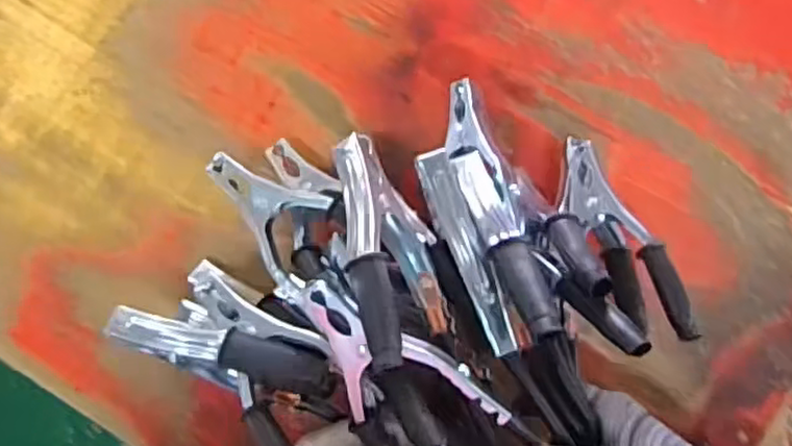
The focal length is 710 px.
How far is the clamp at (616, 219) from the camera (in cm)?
46.0
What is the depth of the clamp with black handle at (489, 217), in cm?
44.8
